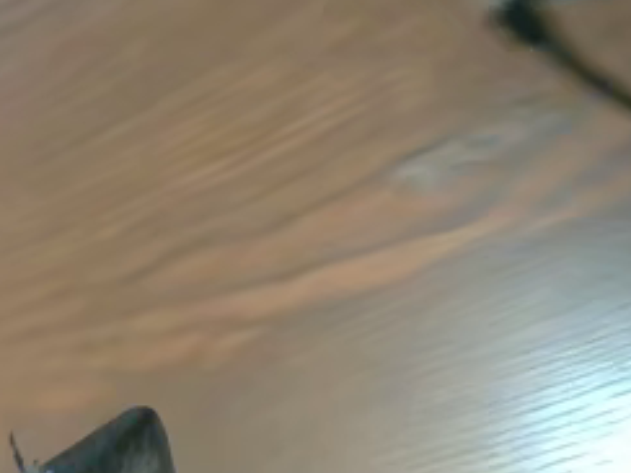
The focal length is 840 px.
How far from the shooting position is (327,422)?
436 millimetres

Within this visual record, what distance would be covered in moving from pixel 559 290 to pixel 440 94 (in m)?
0.10

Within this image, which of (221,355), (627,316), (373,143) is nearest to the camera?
(627,316)

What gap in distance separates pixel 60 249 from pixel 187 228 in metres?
0.09

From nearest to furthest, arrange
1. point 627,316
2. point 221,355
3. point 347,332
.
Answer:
point 627,316 → point 347,332 → point 221,355

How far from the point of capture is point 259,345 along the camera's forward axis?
446mm

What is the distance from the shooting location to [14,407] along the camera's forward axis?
54.5 cm

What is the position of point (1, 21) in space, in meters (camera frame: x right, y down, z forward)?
(-0.166, -0.117, 0.485)

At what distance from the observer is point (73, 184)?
484 millimetres

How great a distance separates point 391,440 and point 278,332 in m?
0.08

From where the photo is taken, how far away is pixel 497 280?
1.220 feet

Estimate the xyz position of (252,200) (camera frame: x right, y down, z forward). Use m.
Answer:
(-0.029, -0.018, 0.429)

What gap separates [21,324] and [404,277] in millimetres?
247

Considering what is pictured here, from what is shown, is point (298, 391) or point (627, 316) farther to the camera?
point (298, 391)

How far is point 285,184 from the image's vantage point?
41.7cm

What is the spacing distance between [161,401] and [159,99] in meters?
0.17

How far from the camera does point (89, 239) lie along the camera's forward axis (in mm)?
487

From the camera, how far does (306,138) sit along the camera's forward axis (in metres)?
0.41

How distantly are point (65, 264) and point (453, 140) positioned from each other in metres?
0.24

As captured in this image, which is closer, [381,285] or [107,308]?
[381,285]

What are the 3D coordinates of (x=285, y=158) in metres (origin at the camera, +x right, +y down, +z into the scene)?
(-0.013, -0.038, 0.414)

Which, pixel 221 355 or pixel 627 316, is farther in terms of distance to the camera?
pixel 221 355

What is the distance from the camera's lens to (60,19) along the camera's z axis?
1.523 ft
